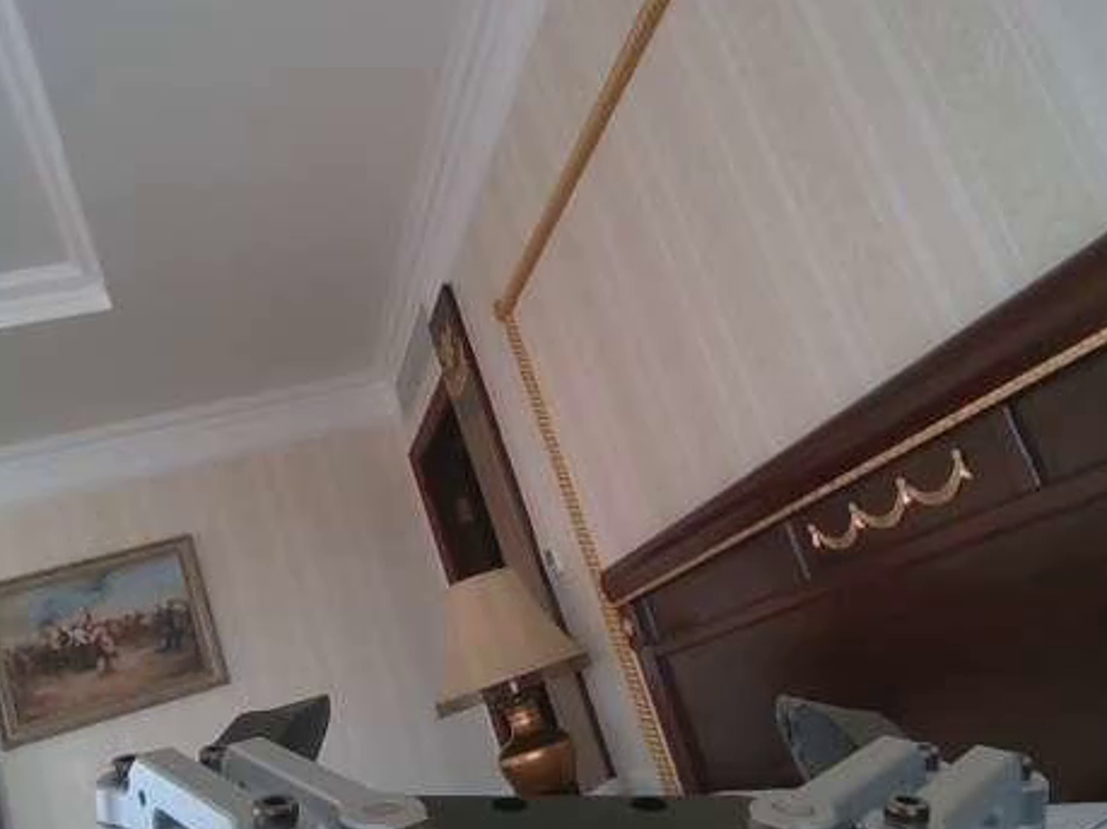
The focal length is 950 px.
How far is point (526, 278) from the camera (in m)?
2.40
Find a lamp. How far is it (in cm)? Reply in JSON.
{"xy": [507, 642], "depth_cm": 248.4}
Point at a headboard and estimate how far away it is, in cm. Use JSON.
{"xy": [1028, 550], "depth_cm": 109.2}
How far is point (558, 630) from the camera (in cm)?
257.6
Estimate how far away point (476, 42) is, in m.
2.27
